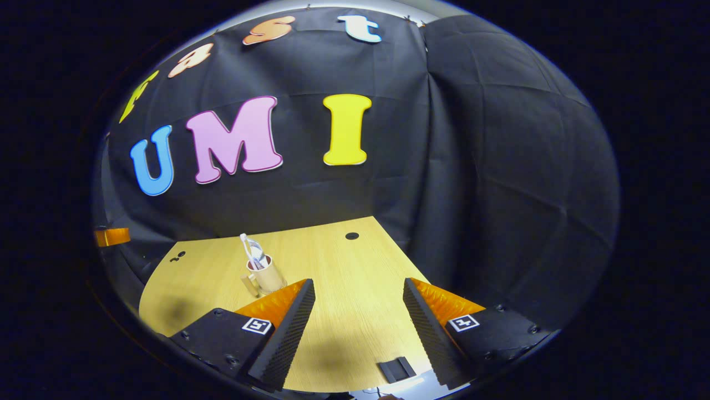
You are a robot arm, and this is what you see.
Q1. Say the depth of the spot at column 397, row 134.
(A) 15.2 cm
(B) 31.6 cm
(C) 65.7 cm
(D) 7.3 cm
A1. C

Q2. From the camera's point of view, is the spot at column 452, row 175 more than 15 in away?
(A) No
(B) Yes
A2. B

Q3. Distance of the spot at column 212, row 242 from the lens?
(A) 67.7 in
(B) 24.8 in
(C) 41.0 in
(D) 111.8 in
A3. B

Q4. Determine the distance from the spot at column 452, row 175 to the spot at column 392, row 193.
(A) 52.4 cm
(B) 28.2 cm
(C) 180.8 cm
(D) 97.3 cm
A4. B

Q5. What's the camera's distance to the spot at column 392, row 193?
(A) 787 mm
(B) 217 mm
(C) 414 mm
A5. A

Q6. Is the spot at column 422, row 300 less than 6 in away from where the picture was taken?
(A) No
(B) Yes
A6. B

